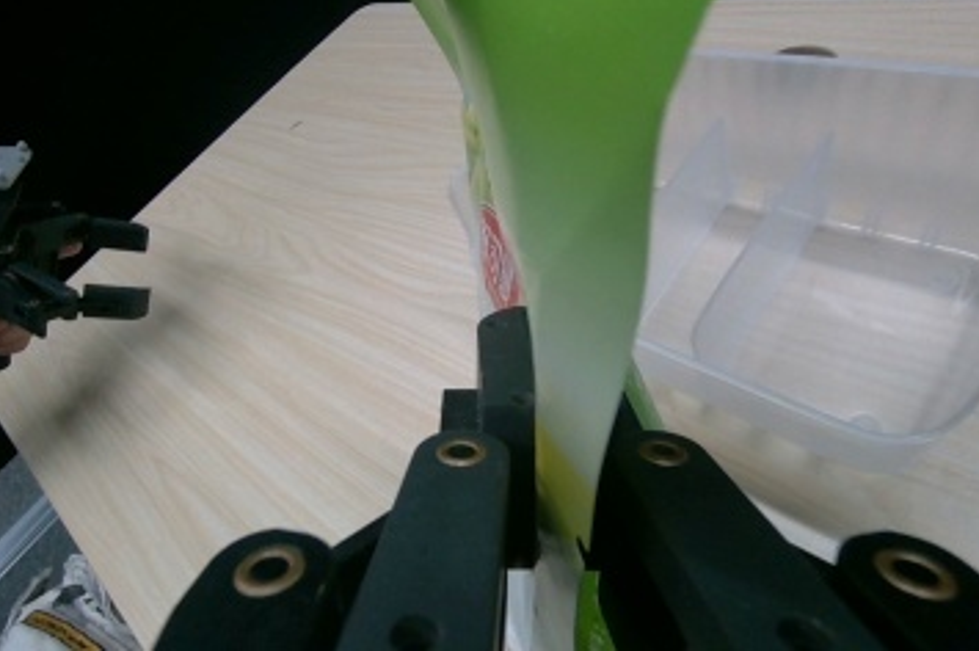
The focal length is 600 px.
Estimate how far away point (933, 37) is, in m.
0.377
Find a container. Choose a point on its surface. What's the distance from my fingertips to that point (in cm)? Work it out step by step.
Where the fingertips would meet: at (520, 354), depth ≈ 11.2 cm
Container: at (856, 307), depth ≈ 28.8 cm
Ahead = object depth - fingertip depth = 28.8 - 11.2 = 17.6 cm
Right of the fingertips ≈ 17.6 cm
Down from the fingertips ≈ -1.2 cm
Straight-line distance = √(ahead² + right² + down²) = √(17.6² + 17.6² + (-1.2)²) = 24.9 cm
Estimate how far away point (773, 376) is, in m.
0.283
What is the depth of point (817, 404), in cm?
26.9
